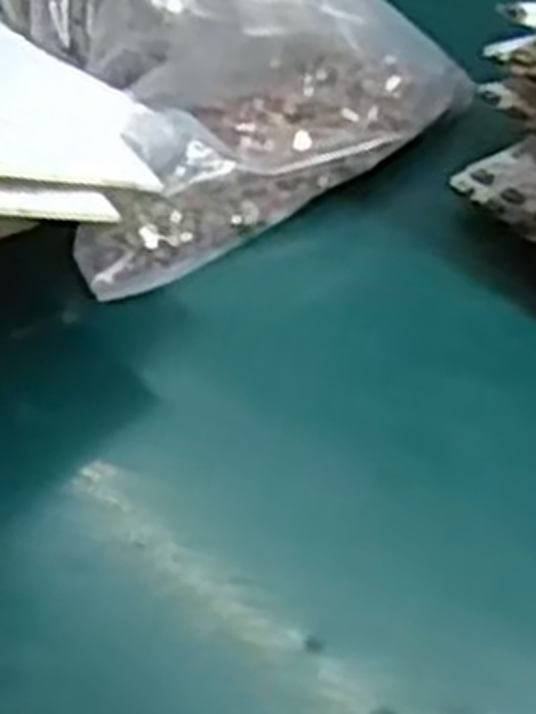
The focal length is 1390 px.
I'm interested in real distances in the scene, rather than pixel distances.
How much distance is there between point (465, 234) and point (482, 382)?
0.084 metres

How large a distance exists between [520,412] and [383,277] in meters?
0.096

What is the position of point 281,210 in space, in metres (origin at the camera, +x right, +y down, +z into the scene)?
(0.006, -0.064, 0.619)

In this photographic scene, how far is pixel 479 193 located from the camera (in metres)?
0.590

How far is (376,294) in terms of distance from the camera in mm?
589

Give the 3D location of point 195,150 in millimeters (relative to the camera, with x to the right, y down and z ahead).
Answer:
(-31, -88, 608)

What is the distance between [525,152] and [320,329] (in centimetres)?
12.0

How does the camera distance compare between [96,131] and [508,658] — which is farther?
[96,131]

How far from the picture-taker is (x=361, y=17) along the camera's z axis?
64.2 centimetres

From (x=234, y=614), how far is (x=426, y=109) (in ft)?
0.880

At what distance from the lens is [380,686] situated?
0.455 m

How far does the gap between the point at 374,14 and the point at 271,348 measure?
17.4 centimetres

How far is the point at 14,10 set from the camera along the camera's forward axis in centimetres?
69.6

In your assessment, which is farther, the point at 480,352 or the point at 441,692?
the point at 480,352

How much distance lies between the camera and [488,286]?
58.1 cm

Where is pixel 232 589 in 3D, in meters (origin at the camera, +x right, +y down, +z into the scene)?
(-0.013, 0.083, 0.489)

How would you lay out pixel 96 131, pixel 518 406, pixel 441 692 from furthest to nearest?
1. pixel 96 131
2. pixel 518 406
3. pixel 441 692

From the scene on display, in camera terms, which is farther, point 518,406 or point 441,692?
point 518,406

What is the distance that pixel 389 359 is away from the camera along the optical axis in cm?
56.3

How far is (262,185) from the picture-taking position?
60.8cm

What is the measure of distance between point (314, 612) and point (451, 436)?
94 millimetres

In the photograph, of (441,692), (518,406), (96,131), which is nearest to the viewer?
(441,692)

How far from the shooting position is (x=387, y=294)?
1.931 feet
